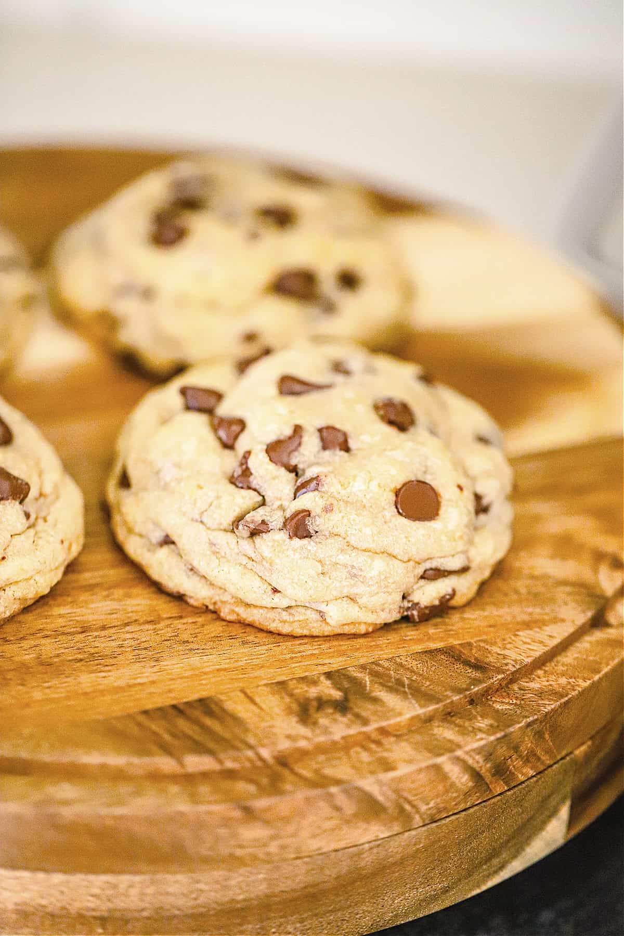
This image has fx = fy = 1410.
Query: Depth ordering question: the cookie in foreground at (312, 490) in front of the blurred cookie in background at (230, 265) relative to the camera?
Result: Yep.
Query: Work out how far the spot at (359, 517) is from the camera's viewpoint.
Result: 28 cm.
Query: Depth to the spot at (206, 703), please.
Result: 26 cm.
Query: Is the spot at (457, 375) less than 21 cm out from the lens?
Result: Nope.
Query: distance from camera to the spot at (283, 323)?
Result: 34 cm.
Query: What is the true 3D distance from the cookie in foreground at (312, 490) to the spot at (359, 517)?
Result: 1 cm.
